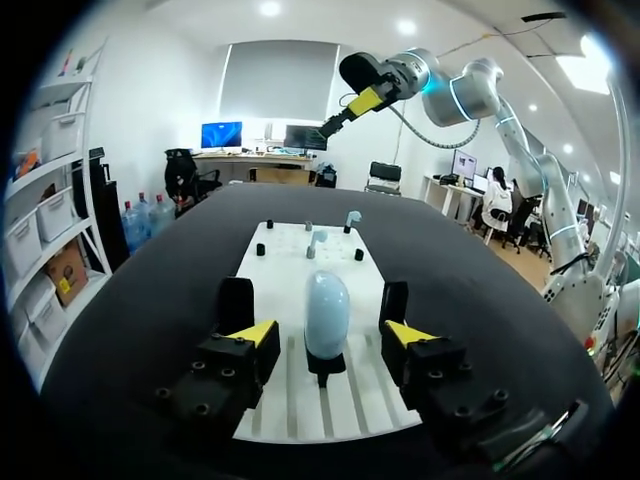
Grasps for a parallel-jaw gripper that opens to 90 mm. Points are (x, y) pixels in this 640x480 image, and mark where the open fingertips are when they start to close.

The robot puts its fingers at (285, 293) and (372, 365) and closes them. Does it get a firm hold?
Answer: Yes

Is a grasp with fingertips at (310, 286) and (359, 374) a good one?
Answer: Yes

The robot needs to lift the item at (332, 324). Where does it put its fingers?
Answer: [[284, 330], [360, 330]]

